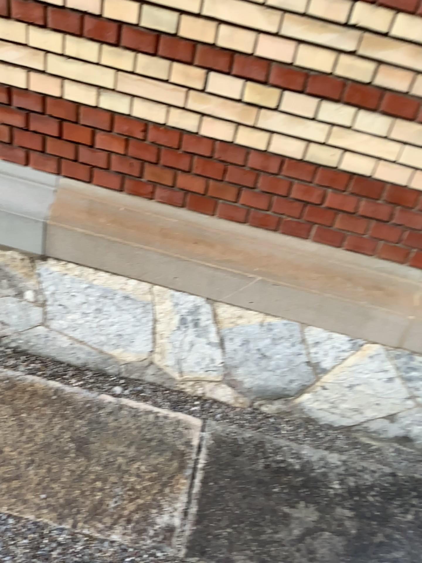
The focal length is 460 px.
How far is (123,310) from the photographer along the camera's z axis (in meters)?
1.94

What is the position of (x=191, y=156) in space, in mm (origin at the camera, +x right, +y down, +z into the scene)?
(-69, -434, 1685)

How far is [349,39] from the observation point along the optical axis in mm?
1437

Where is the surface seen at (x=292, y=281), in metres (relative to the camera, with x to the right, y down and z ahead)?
(0.32, 0.02, 1.79)

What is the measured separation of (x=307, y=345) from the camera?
1901 millimetres

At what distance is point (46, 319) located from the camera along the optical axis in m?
2.02

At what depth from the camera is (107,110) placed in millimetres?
1638

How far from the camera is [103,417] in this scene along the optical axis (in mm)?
1925

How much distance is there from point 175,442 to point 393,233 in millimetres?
1192

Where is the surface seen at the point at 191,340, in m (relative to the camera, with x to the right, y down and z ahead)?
(-0.08, 0.28, 1.97)

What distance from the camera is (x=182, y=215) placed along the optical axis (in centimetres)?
180

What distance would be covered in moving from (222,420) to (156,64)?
1.46 m

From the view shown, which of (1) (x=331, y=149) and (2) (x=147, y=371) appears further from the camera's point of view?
(2) (x=147, y=371)

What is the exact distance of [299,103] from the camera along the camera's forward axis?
5.07 feet

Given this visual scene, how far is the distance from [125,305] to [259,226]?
644 mm

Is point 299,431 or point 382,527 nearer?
point 382,527

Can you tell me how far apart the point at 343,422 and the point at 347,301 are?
64 cm

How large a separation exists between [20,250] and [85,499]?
962mm

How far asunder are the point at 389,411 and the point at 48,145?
1.79m

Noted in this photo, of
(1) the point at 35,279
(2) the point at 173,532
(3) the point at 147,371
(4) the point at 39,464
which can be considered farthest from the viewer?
(3) the point at 147,371

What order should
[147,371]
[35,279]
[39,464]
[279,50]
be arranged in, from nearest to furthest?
[279,50] < [39,464] < [35,279] < [147,371]

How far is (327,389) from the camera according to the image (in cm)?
201

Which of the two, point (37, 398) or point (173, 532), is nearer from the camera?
point (173, 532)
